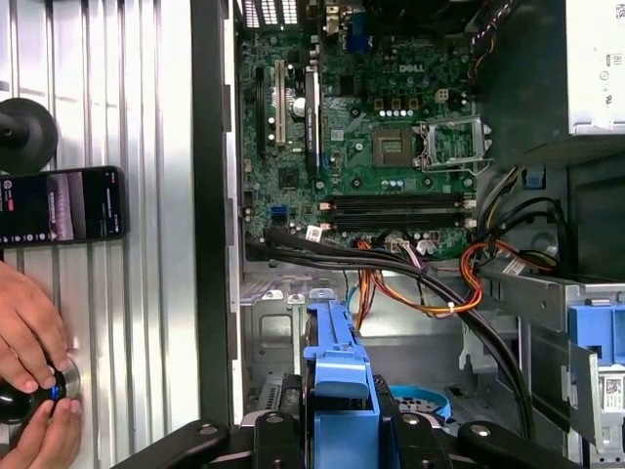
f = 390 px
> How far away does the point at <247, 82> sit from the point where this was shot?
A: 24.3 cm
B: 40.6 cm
B
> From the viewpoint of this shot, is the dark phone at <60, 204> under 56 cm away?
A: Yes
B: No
A
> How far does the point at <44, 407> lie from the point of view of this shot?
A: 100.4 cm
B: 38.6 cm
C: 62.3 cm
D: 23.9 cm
B
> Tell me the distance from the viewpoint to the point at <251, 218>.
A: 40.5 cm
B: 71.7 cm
A
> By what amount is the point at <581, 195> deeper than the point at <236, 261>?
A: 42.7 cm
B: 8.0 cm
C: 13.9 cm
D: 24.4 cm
C
